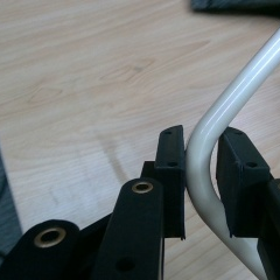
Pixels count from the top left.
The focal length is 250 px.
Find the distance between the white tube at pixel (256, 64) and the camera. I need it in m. 0.087 m
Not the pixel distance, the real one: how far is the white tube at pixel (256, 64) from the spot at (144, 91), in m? 0.172 m
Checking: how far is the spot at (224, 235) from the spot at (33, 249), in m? 0.062 m
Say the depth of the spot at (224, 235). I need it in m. 0.088 m
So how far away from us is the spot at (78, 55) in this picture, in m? 0.281 m
